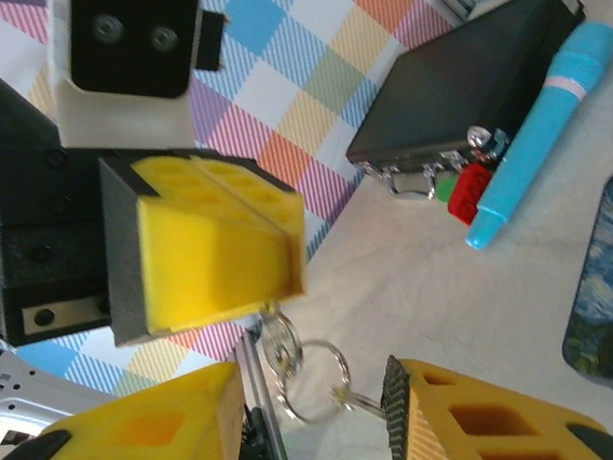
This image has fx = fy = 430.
(1) farther from camera: the spot at <318, 159> or the spot at <439, 212>? Tell me briefly.
Solution: The spot at <318, 159> sits farther back.
(2) Estimate how far from the lens the spot at <209, 4> is. I need it in cm. Tell me briefly.
Solution: It's roughly 67.0 cm from the lens.
(3) Camera-to-spot at <506, 41> range? I need it in cm. Tell me briefly.
Solution: 44.5 cm.
(4) Say which is more distant from the camera: the spot at <263, 131> or the spot at <444, 186>. Tell me briefly.
Solution: The spot at <263, 131>, I'd say.
(5) From where this photo was taken, how far away is the spot at <122, 388>? I need it in cm. Tell me briefly.
Solution: Depth: 80.3 cm.
